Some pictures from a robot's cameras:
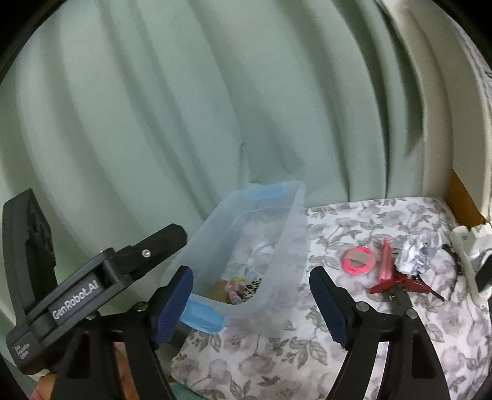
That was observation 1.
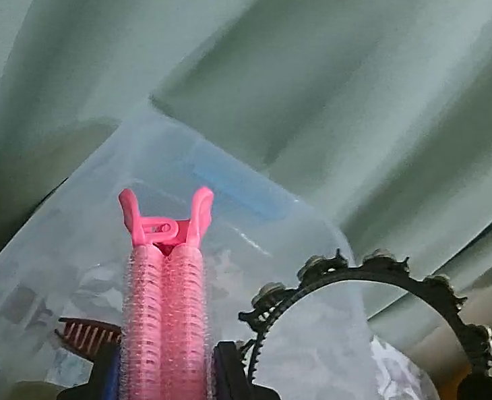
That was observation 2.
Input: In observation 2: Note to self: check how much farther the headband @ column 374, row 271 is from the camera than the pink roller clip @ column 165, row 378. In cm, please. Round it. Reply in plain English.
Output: 8 cm.
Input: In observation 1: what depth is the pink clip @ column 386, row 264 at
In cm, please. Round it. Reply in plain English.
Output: 28 cm, roughly.
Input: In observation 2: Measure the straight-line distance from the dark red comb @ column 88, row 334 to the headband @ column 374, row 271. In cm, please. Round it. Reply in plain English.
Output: My estimate is 24 cm.
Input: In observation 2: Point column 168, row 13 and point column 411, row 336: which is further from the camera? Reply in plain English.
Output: Farther: point column 411, row 336
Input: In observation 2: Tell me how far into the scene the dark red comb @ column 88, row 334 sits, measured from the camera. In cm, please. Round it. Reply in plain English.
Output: About 31 cm from the camera.
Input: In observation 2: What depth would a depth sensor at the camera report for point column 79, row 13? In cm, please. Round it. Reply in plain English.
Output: About 32 cm from the camera.
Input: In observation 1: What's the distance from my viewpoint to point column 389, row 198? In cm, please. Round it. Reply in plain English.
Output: 42 cm, roughly.
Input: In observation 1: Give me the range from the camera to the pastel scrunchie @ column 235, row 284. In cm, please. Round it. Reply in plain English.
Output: Its depth is about 30 cm.
